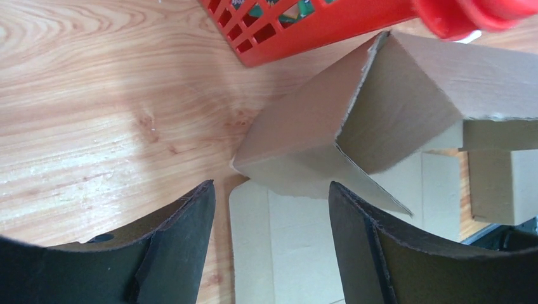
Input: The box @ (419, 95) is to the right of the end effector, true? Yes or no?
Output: yes
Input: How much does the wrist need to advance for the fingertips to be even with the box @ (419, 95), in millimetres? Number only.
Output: 16
